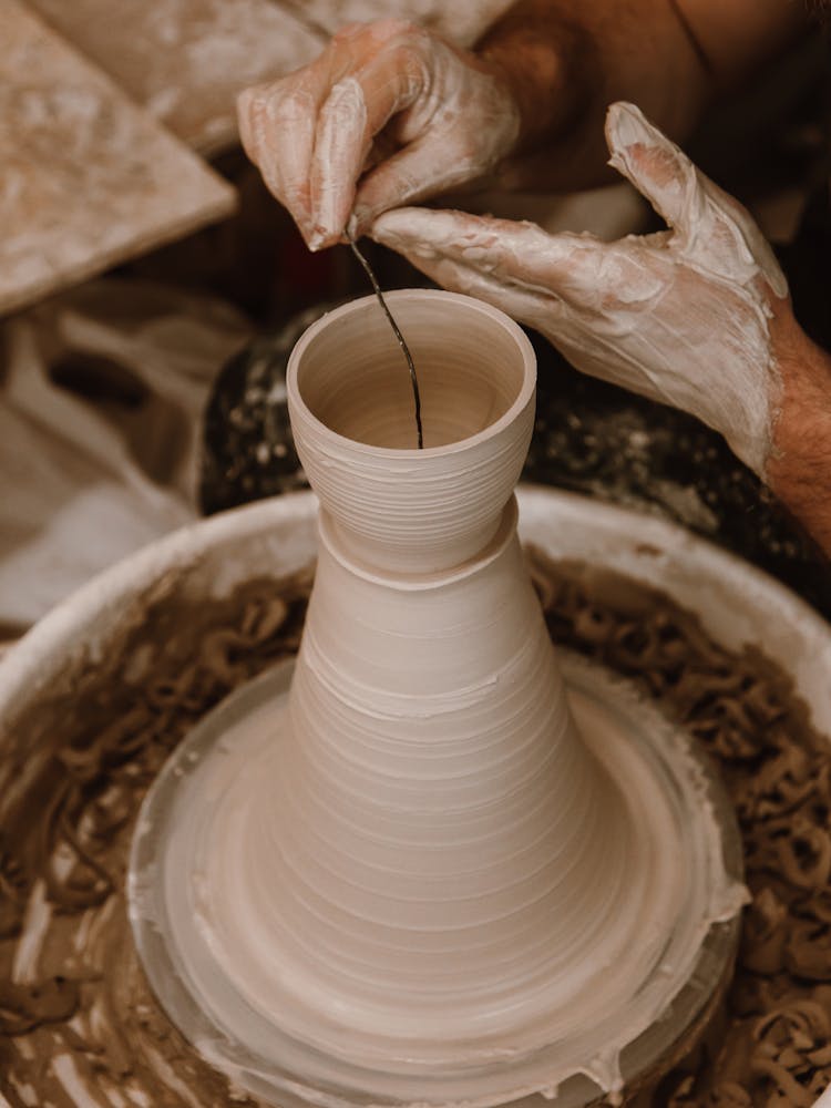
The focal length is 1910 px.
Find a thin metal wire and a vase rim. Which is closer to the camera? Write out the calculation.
Thin metal wire: at (397, 336), depth ≈ 74.4 cm
Vase rim: at (417, 452), depth ≈ 67.3 cm
Compare the depths: 67.3 < 74.4
Closer to the camera: vase rim
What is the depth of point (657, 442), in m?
0.955
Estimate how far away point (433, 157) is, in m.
0.798
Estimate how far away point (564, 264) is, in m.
0.755
